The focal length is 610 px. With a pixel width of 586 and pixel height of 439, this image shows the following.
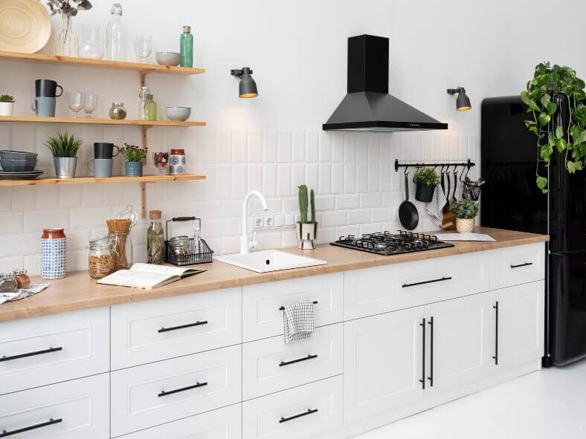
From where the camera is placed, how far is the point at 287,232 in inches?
143

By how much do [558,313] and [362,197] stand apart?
1550 mm

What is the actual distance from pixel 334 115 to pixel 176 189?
3.70ft

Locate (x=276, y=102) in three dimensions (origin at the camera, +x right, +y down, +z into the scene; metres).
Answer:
(-0.10, -0.67, 3.53)

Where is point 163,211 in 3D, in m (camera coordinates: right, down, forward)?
(-0.66, -0.04, 3.12)

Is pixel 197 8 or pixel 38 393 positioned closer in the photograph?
pixel 38 393

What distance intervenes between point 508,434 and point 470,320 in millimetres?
697

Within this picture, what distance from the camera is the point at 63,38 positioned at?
8.82 feet

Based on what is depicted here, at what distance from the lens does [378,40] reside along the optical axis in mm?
3710

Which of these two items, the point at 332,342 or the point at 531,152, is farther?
the point at 531,152

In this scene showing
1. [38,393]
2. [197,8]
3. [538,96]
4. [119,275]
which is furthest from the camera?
[538,96]

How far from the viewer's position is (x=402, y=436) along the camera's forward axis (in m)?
3.19

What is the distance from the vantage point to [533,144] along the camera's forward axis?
4.15 metres

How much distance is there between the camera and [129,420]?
2409mm

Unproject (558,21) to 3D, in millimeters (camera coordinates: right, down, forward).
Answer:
(2200, -1637, 5061)

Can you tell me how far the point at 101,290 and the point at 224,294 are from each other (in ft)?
1.66

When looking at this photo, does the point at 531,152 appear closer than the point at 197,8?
No

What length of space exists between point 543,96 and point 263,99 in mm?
1872

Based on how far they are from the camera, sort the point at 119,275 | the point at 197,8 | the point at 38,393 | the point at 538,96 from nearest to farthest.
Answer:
the point at 38,393
the point at 119,275
the point at 197,8
the point at 538,96

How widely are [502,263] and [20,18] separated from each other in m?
2.97

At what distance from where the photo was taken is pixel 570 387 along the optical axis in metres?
3.83

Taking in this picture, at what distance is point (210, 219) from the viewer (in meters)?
3.30

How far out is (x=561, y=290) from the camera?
407cm
